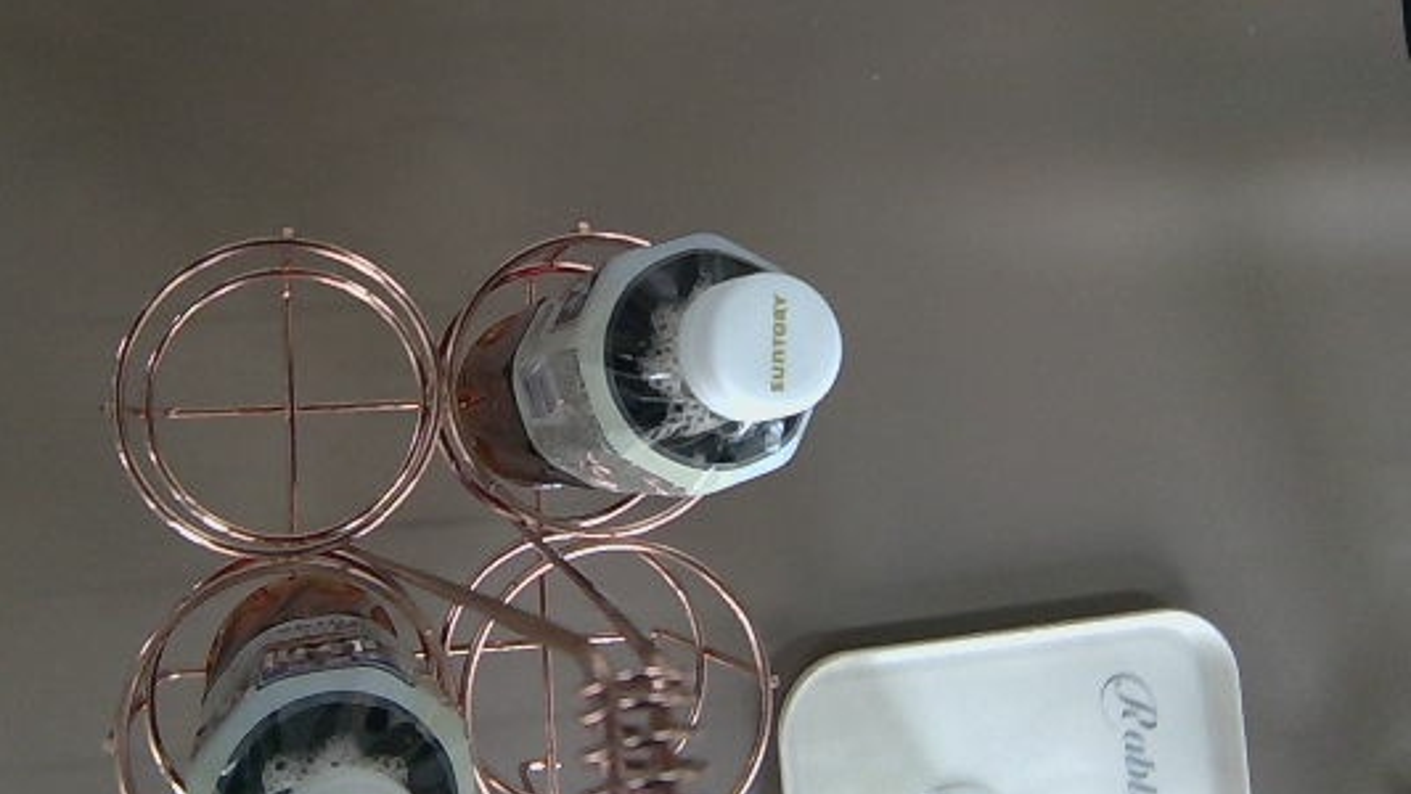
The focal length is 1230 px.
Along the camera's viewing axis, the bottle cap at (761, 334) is 275 millimetres out.
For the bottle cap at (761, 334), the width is 37 millimetres.
